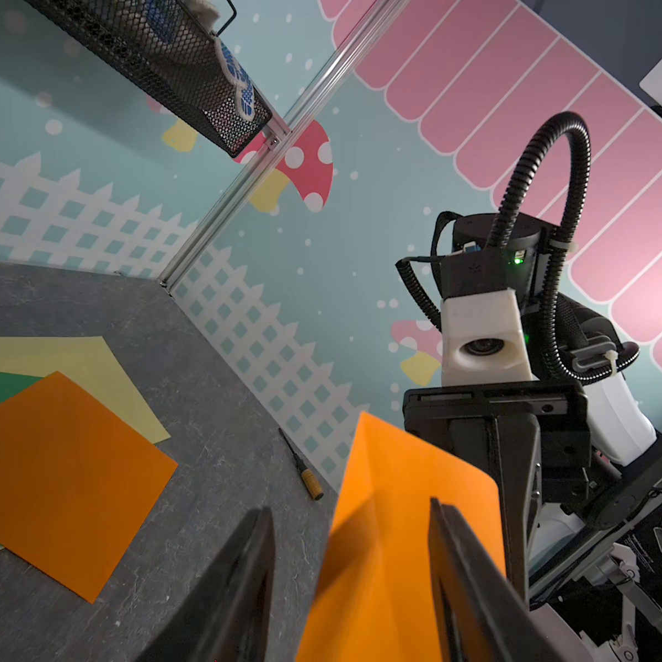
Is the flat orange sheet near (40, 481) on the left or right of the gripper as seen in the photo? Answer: Left
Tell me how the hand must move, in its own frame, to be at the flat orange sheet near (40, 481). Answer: 301 mm to the left; 209 mm down; 196 mm forward
